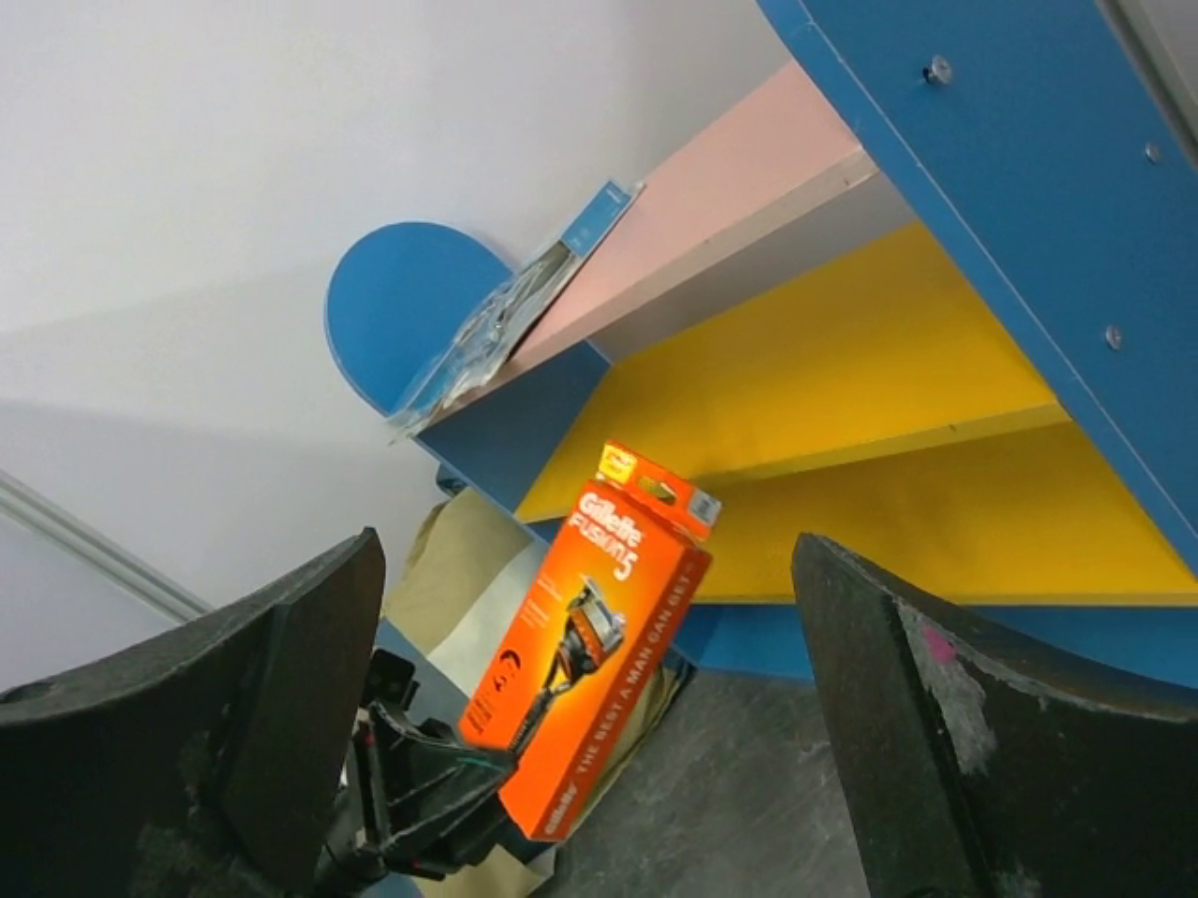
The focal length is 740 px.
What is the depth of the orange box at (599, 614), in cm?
40.8
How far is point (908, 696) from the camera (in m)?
0.096
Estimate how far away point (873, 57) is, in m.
0.231
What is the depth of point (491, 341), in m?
0.500
